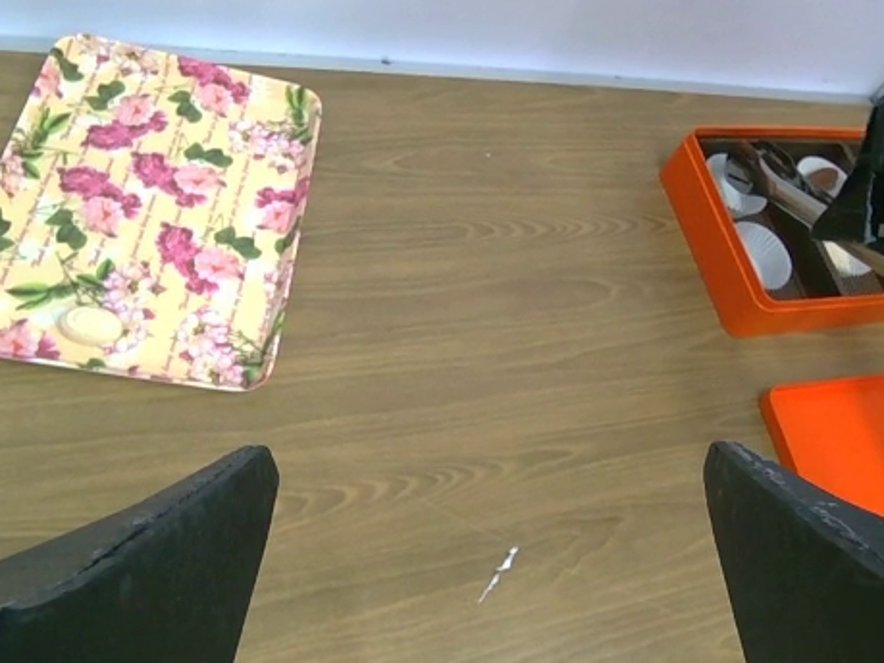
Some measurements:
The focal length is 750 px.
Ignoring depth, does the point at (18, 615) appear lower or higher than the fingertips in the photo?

lower

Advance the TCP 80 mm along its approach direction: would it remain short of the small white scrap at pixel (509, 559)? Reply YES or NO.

YES

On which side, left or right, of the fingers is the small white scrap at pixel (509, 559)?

right

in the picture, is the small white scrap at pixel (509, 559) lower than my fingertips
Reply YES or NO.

YES

